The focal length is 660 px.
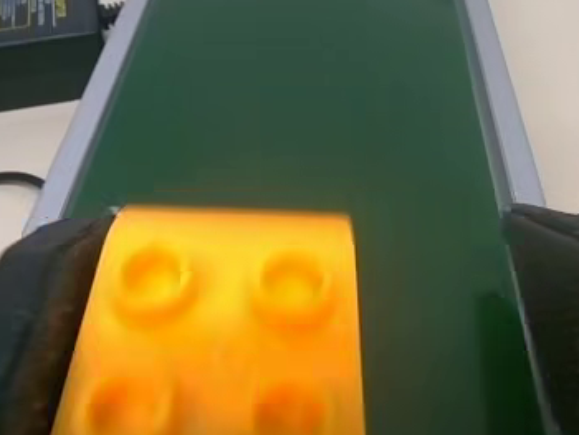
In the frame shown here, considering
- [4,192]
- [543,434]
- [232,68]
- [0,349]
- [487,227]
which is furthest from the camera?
[4,192]

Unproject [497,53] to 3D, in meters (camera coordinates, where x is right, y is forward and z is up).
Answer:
(0.050, 0.156, 0.040)

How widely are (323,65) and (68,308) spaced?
0.305 ft

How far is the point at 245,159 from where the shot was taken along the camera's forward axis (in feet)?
0.43

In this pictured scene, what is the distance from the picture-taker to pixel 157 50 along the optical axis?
0.15 metres

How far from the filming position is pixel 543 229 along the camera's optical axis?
0.09 metres

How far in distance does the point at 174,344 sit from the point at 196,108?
75mm

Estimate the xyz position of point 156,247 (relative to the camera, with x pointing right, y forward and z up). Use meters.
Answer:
(-0.018, 0.085, -0.004)

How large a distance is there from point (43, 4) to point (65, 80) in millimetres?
33

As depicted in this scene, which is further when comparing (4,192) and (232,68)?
(4,192)

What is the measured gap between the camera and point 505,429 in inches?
3.67

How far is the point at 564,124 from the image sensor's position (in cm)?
24.4

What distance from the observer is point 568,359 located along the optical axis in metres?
0.09

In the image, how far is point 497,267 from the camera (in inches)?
4.51

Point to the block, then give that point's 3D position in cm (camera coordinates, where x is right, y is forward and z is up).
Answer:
(210, 371), at (-0.9, 7.5, -1.7)

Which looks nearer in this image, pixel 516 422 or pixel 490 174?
pixel 516 422

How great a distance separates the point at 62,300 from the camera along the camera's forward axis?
7.7 centimetres

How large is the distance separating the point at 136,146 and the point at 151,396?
0.07 m
